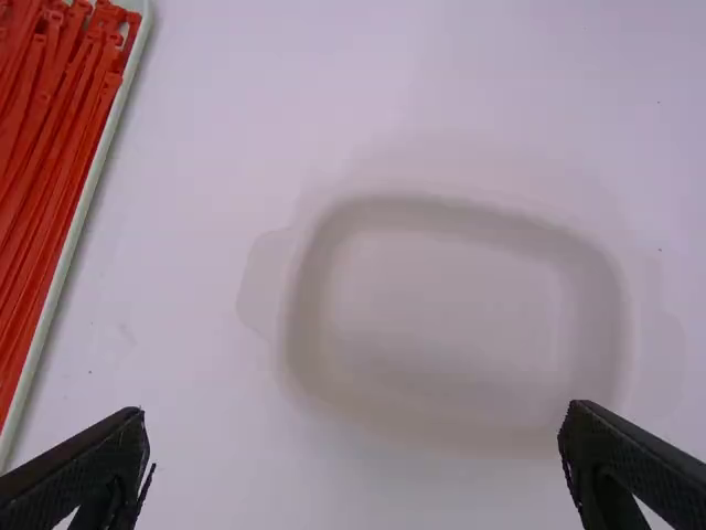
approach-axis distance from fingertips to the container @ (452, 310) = 165 mm
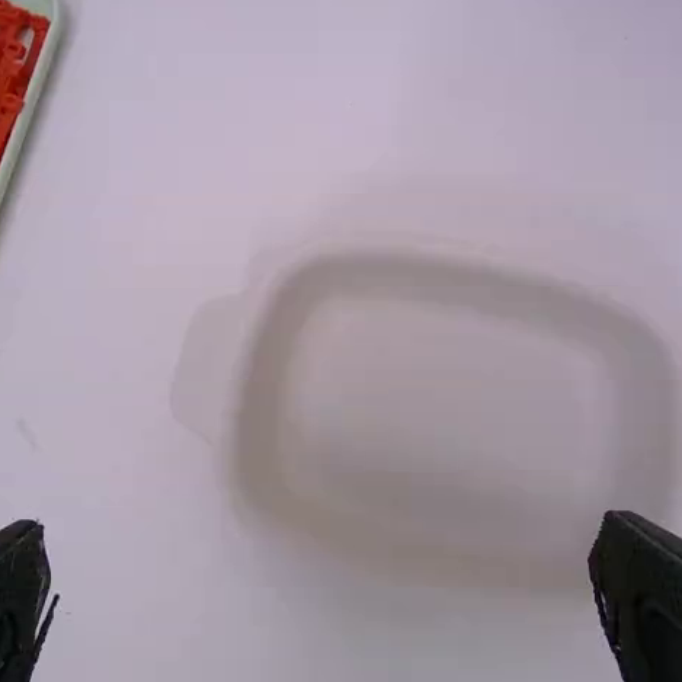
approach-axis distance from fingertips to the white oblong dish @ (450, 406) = 160 mm
